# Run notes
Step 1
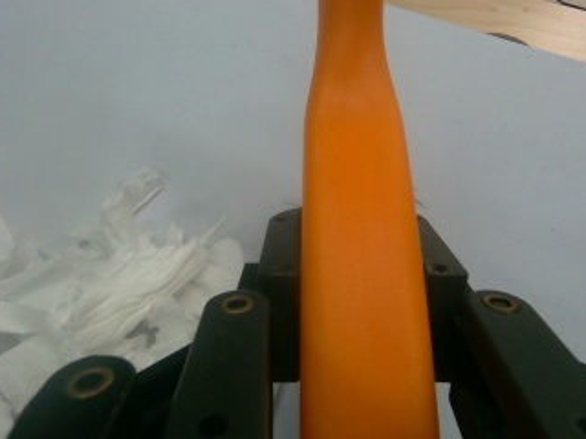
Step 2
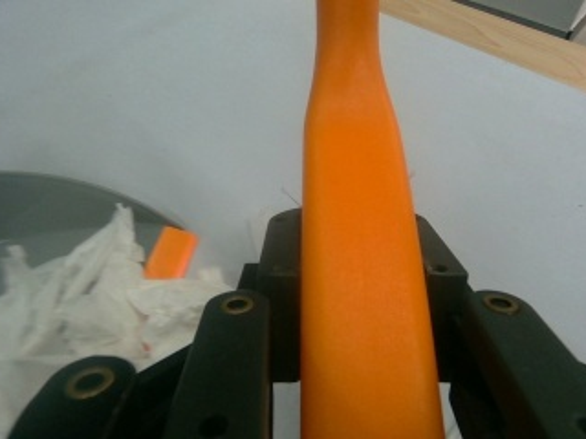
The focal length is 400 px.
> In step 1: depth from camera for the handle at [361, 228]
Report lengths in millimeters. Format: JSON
{"estimate_mm": 78}
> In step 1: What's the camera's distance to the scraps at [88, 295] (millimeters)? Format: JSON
{"estimate_mm": 124}
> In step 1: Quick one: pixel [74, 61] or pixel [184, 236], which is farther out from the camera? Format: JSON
{"estimate": "pixel [74, 61]"}
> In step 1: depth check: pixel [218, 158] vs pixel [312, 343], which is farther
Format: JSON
{"estimate": "pixel [218, 158]"}
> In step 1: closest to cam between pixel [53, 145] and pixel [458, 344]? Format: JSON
{"estimate": "pixel [458, 344]"}
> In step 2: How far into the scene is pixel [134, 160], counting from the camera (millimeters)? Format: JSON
{"estimate_mm": 238}
